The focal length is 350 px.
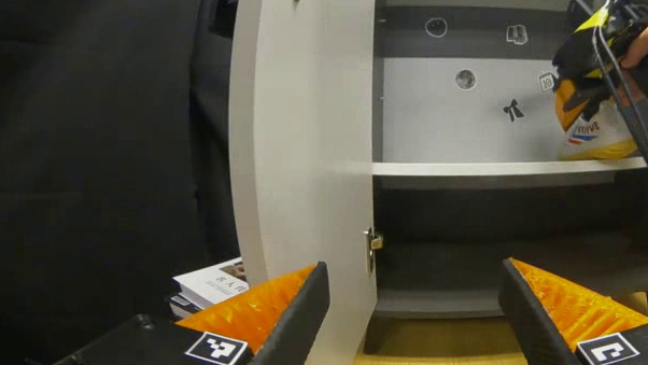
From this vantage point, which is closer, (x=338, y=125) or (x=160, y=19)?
(x=338, y=125)

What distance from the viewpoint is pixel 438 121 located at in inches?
23.68

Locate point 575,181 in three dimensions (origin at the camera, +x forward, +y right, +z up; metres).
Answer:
(0.525, 0.465, -0.018)

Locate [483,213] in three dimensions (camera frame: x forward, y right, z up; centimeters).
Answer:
(59.0, 29.0, -7.5)

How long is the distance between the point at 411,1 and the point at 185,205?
2.509 feet

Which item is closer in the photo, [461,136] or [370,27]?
[370,27]

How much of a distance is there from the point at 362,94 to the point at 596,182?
0.53m

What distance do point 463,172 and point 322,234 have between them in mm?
198

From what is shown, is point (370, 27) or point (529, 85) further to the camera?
point (529, 85)

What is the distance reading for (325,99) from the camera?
8.91 inches

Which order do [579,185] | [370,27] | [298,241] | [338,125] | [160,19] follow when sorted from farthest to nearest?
[160,19], [579,185], [370,27], [338,125], [298,241]

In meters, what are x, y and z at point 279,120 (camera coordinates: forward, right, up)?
(0.160, -0.022, 0.032)

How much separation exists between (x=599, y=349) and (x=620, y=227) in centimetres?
63.3

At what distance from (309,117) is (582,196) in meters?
0.60

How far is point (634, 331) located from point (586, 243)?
0.55 m

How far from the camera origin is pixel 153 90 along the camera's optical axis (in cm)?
74.5

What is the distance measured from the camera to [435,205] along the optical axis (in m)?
0.61

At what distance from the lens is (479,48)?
1.777 feet

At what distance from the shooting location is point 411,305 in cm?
39.6

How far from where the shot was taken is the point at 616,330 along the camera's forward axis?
70 mm

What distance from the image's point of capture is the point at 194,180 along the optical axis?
88.2cm

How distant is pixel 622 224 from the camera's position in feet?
1.53

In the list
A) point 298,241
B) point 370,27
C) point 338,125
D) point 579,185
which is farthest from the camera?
point 579,185
